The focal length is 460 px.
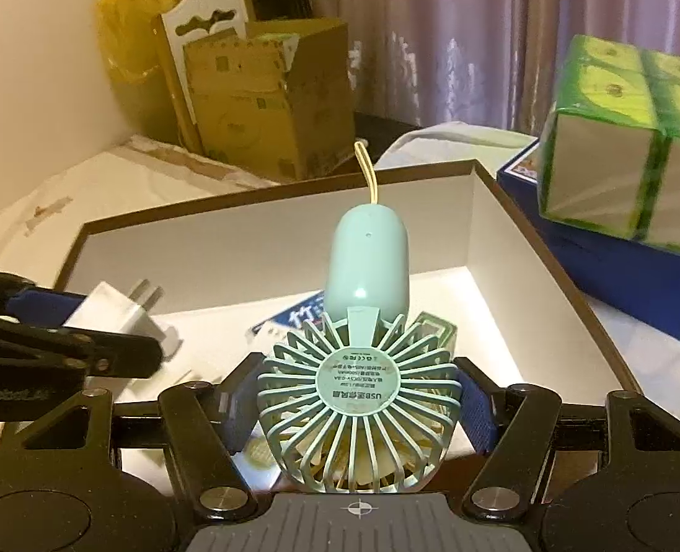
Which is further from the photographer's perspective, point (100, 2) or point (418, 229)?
point (100, 2)

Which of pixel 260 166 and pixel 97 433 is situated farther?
pixel 260 166

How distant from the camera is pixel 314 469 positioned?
0.116 m

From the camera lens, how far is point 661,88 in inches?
11.88

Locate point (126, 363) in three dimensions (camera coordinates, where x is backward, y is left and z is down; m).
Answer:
(-0.168, 0.085, 0.035)

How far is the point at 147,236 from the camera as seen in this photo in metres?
0.367

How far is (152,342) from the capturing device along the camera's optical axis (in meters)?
0.183

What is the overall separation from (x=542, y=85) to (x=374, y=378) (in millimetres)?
1388

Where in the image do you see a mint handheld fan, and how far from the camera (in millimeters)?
(361, 383), 122 millimeters

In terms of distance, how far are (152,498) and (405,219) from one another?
13.97 inches

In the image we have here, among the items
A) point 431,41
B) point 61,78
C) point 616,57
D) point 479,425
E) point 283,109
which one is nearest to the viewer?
point 479,425

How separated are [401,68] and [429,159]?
118.7 centimetres

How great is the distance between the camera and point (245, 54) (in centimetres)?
104.0

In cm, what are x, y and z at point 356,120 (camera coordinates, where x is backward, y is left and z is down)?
(-175.2, -6.3, -60.9)

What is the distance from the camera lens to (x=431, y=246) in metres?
0.416

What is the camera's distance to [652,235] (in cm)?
29.5

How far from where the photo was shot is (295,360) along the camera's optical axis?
0.131m

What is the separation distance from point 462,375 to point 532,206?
309mm
